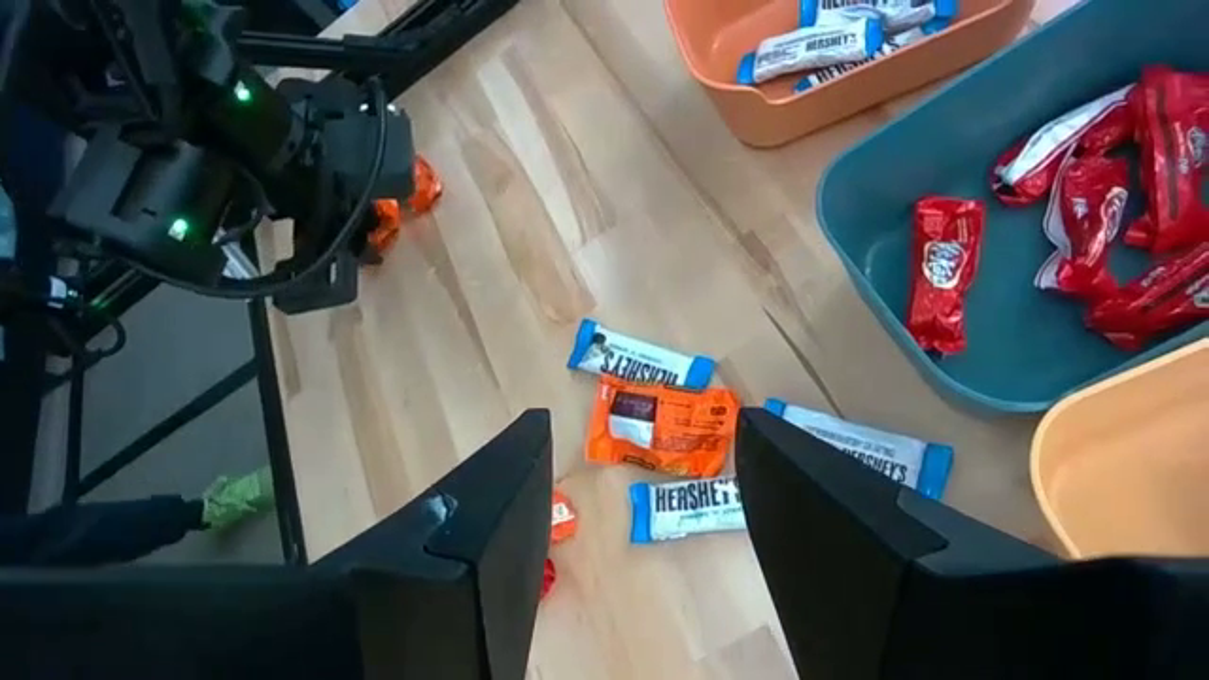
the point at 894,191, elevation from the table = 3cm
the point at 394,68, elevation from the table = 2cm
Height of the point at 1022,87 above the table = 5cm
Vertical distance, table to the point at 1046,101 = 3cm
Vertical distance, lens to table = 34cm
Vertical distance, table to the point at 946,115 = 6cm
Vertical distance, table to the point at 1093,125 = 3cm
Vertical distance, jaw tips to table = 24cm
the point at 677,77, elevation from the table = 0cm
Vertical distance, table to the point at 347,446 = 0cm
